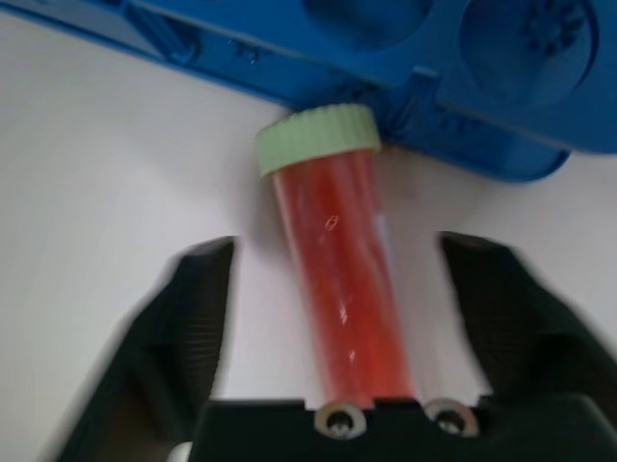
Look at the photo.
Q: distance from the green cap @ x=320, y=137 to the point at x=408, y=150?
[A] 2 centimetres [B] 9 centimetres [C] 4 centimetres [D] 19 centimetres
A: [C] 4 centimetres
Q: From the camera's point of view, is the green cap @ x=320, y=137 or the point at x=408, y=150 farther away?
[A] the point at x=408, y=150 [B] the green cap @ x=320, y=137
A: [A] the point at x=408, y=150
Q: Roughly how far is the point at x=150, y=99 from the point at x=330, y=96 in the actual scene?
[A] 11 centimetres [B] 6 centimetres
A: [B] 6 centimetres
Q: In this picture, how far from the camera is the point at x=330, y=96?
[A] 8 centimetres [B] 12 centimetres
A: [B] 12 centimetres
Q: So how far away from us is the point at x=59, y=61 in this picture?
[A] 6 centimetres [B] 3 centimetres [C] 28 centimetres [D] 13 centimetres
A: [D] 13 centimetres
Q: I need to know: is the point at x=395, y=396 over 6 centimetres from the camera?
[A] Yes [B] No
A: [A] Yes
